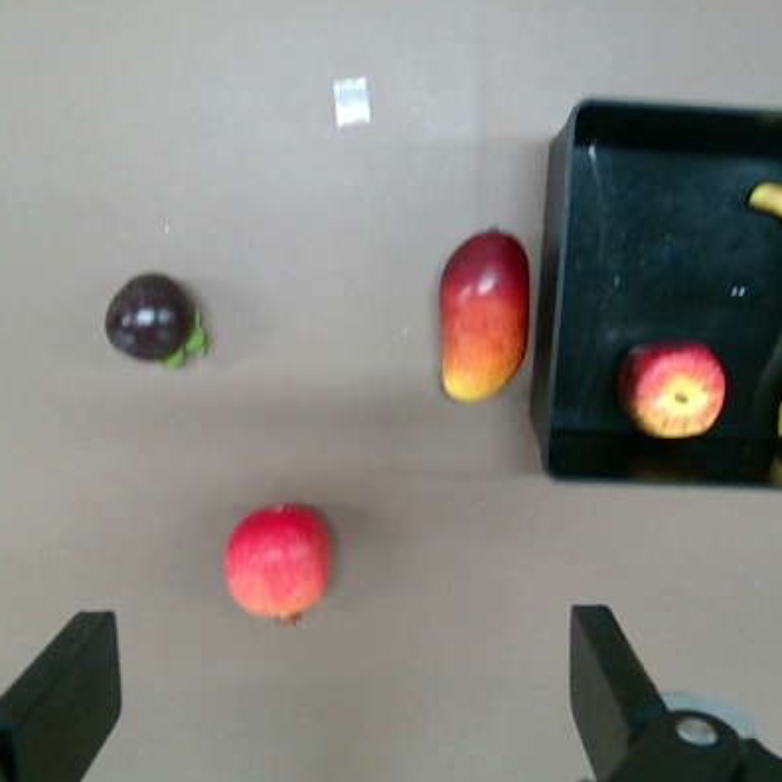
### Work out how far left or right the apple seen at <670, 382> is from the claw.
A. 196 millimeters left
B. 196 millimeters right
B

### What is the lateral distance, with direction, from the gripper tips to the fruit seen at <484, 283>?
A. 68 millimeters right
B. 68 millimeters left
A

### If the gripper moves 900 millimeters in the direction it points, is it still short of the fruit seen at <484, 283>, or not?
A. No
B. Yes
A

### How far forward until the jaws are level with the apple seen at <670, 382>?
A. 237 millimeters
B. 359 millimeters
C. 103 millimeters
D. 156 millimeters
B

